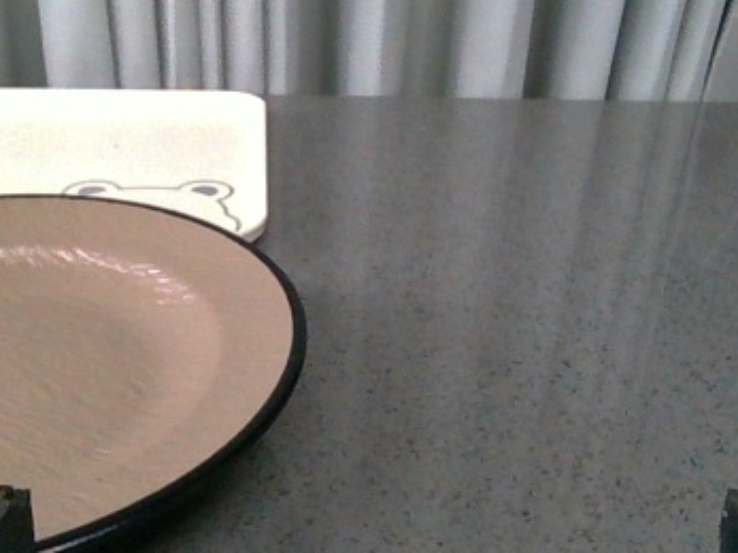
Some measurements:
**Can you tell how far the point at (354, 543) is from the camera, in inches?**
11 inches

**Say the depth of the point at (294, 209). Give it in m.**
0.52 meters

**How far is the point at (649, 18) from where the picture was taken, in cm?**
74 centimeters

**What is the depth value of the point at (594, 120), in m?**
0.72 meters

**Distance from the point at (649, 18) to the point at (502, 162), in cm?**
23 centimeters

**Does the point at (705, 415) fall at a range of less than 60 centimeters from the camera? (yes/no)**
yes

